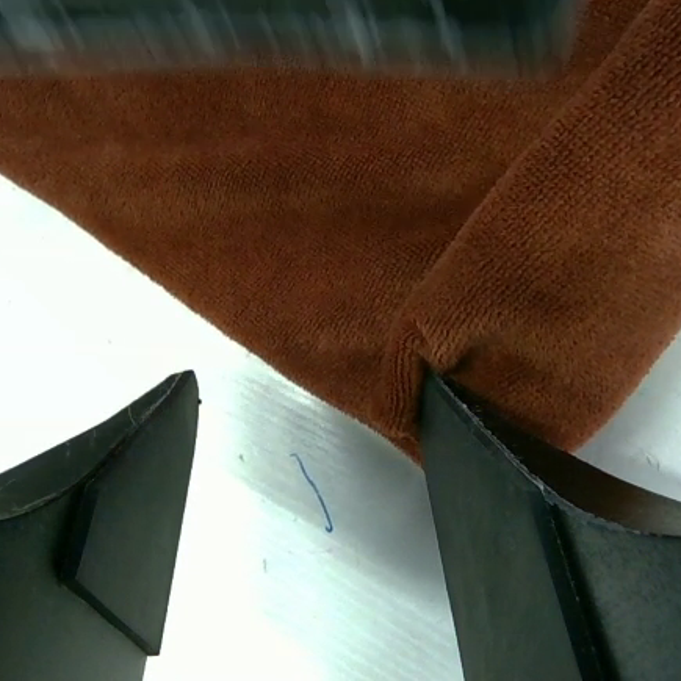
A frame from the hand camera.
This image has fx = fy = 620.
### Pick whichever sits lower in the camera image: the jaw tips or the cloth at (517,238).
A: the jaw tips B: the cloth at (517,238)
A

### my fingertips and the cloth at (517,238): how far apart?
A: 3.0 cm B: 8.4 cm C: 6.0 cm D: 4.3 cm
C

